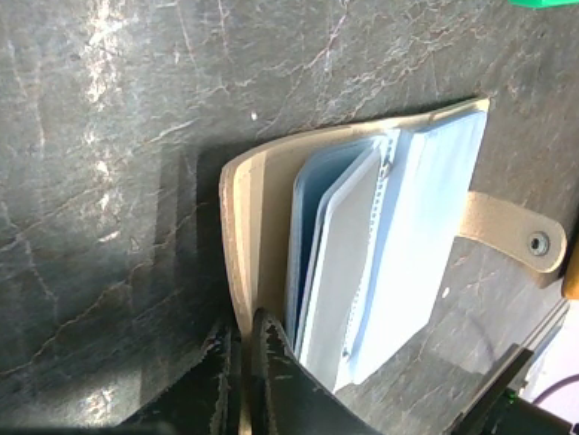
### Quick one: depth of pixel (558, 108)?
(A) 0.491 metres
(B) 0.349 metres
B

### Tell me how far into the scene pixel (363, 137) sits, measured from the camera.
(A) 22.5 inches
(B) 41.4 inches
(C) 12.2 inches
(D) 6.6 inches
D

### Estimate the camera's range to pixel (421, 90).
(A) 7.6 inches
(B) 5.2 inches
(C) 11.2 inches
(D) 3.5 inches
A

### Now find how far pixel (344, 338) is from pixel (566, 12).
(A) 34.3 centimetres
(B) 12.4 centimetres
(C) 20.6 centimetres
C

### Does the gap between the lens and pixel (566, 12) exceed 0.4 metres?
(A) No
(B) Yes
A

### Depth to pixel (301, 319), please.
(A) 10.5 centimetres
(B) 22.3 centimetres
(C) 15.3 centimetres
C

